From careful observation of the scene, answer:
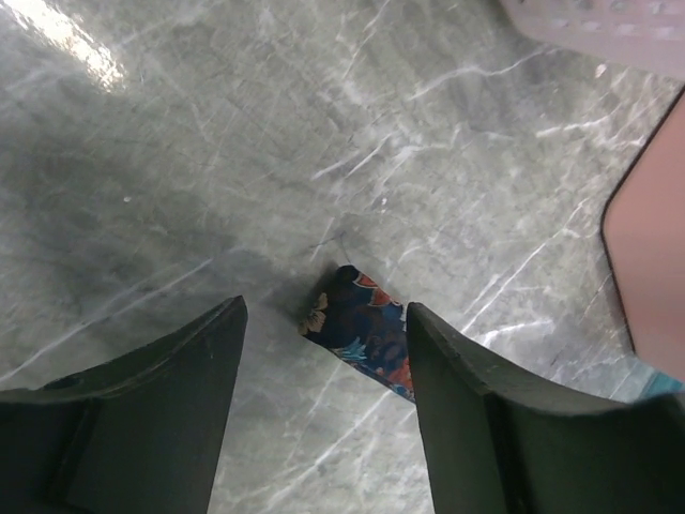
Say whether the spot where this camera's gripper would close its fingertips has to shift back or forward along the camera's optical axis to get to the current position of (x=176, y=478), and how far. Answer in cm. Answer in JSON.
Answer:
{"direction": "back", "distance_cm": 6.1}

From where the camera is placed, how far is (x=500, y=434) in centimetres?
6.2

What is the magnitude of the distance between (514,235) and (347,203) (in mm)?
131

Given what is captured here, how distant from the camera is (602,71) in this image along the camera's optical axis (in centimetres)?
25.8

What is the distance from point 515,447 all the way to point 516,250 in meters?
0.23

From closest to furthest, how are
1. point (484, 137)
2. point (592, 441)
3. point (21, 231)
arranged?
1. point (592, 441)
2. point (21, 231)
3. point (484, 137)

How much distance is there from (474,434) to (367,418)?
16.6 centimetres

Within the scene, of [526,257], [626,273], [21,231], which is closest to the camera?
[21,231]

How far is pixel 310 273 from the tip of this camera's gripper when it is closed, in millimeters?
30

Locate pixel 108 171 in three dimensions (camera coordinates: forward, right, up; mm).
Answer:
(122, -68, 26)

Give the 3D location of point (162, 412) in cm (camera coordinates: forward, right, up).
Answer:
(8.1, -3.5, -3.0)

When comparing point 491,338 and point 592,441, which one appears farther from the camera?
point 491,338

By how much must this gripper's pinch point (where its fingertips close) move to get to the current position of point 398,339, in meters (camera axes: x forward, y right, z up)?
(0.037, 0.031, -0.018)

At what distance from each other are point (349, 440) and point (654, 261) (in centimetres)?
25.7

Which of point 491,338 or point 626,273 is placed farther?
point 626,273

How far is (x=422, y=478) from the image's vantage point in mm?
284

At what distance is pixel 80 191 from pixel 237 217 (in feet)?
0.16

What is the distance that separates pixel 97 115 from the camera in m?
0.12

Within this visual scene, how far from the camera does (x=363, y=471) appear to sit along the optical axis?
242 mm

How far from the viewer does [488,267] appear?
25.2cm

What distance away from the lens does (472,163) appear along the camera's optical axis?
0.703ft

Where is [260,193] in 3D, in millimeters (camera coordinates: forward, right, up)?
(152, -29, 24)

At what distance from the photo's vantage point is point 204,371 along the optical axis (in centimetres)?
10.6

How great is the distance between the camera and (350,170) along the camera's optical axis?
6.77 inches

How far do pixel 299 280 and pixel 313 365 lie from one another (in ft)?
0.15

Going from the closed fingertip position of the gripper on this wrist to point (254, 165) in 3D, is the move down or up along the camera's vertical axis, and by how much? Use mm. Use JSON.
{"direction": "up", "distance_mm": 51}

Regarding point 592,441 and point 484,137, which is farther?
point 484,137
